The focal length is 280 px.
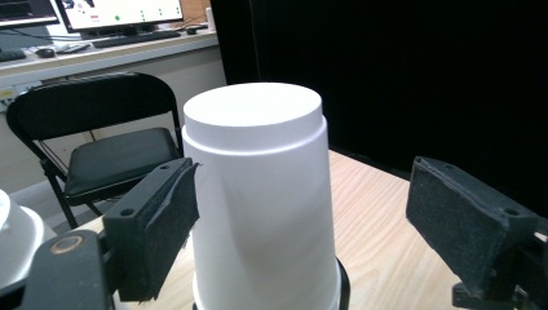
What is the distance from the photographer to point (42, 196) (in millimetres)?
1288

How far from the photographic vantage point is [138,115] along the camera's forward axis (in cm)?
90.4

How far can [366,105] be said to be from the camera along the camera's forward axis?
3.837 feet

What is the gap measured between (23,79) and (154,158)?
61.2 cm

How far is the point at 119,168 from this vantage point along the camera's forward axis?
0.986m

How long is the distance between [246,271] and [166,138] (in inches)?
44.37

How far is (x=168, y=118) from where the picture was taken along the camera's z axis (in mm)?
1589

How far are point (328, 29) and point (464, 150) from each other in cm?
69.0

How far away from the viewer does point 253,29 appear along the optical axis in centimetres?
132.1

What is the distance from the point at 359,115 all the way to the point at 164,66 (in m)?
1.033

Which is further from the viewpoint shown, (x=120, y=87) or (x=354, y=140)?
(x=354, y=140)

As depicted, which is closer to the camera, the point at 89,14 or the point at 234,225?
the point at 234,225

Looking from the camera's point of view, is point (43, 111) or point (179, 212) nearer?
point (179, 212)

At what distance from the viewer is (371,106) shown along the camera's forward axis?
1.156m

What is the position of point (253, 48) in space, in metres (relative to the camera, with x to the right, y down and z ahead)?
(-0.099, -0.519, 1.360)

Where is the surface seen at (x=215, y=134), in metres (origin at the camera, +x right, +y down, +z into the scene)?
(-0.023, -0.008, 0.109)

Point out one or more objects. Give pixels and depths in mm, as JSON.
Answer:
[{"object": "top cup", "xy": [259, 160], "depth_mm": 109}]

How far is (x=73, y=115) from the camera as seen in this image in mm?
805
